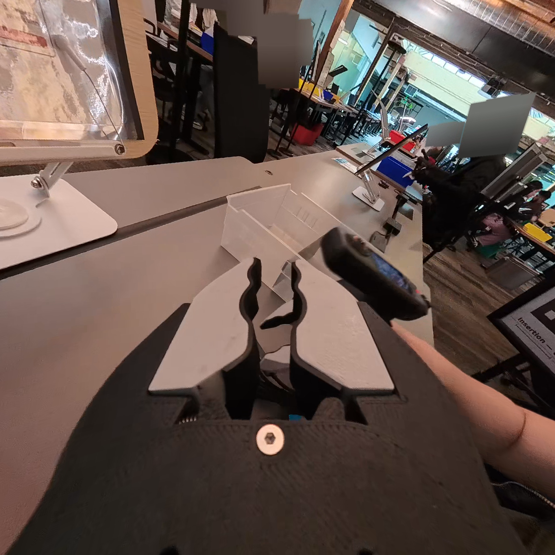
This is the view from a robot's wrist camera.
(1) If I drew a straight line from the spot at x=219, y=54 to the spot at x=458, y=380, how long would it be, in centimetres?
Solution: roughly 101.7 centimetres
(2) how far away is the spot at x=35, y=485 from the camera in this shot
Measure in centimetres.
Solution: Looks like 17.6 centimetres.
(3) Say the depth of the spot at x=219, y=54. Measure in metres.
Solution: Roughly 0.723 metres from the viewpoint.
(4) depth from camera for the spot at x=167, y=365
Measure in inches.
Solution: Roughly 2.7 inches.
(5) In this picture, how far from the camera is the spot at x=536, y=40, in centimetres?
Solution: That's 358.2 centimetres.
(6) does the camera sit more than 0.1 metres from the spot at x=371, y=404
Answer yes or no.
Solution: No.
